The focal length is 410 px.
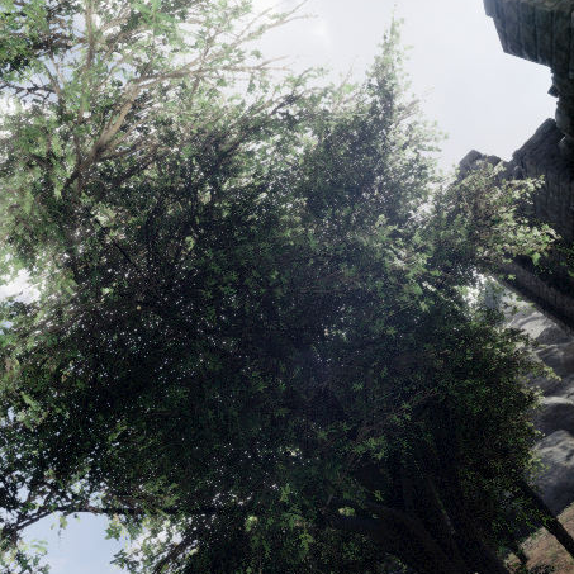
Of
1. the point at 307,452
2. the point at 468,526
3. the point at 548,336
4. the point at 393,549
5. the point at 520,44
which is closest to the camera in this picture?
the point at 307,452

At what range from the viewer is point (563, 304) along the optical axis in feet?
65.5

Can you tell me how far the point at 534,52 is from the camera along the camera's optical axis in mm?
7404

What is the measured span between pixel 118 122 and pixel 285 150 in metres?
1.86

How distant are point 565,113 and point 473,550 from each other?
29.2 ft

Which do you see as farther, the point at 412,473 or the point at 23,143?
the point at 412,473

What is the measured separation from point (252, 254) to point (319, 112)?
18.3ft

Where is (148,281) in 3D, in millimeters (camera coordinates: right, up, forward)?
(-1087, 42, 3242)

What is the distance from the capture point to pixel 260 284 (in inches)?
171

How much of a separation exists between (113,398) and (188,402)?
0.80m

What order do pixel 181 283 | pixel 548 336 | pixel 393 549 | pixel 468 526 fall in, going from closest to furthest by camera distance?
pixel 181 283 < pixel 393 549 < pixel 468 526 < pixel 548 336

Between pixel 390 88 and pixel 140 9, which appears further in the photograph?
pixel 390 88

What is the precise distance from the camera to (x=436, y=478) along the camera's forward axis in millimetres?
6823

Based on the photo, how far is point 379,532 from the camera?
5.60 meters

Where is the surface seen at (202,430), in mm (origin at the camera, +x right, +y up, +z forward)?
(-919, -1550, 4442)

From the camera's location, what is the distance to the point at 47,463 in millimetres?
3097

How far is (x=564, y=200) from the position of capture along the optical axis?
36.0 ft

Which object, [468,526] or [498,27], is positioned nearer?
[468,526]

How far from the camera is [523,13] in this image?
270 inches

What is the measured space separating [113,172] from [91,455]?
7.62ft

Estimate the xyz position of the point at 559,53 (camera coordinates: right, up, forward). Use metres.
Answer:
(4.80, 4.12, 6.96)

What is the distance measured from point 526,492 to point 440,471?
476 inches

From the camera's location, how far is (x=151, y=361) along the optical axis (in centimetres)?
361
